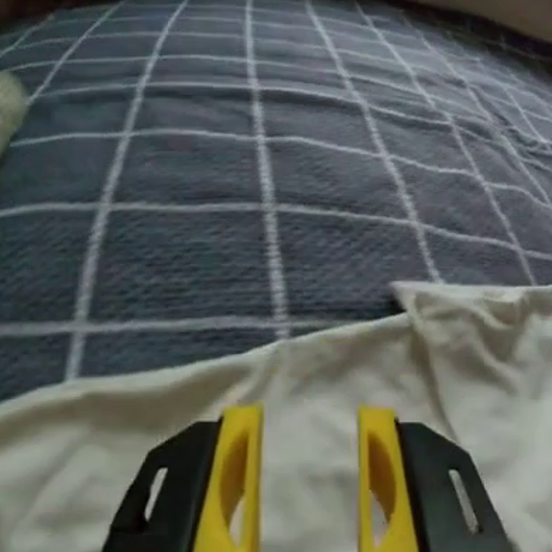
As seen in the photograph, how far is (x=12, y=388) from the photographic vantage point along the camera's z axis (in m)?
0.297

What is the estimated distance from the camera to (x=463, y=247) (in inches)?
20.28

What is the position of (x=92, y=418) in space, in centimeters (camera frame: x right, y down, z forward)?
(-14.1, 9.8, 27.1)

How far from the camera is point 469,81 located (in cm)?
103.9

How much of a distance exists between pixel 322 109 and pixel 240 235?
0.363m

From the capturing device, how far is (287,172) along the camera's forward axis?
53.9 centimetres

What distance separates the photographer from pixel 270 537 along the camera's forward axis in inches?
9.27

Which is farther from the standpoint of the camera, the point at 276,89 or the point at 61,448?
the point at 276,89

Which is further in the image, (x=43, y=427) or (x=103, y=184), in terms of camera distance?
(x=103, y=184)

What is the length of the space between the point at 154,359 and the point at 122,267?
0.115 meters

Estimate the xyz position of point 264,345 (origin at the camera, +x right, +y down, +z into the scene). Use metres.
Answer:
(-0.010, 0.062, 0.360)

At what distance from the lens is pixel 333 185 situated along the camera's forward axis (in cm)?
53.4

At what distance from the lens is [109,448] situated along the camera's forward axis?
0.260 m

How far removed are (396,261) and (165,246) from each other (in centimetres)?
25.6

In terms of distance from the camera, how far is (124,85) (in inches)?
26.36

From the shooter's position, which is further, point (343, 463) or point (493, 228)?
point (493, 228)

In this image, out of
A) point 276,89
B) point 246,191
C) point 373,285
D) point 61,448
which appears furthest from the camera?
point 276,89

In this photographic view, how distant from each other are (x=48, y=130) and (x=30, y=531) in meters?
0.557

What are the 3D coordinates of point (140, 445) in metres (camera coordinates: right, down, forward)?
(-0.103, 0.118, 0.266)

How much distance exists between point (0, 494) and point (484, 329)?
462mm

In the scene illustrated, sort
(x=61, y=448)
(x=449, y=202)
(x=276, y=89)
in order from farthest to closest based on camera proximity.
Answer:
(x=276, y=89) > (x=449, y=202) > (x=61, y=448)

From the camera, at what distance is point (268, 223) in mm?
466

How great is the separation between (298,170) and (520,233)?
1.194 ft
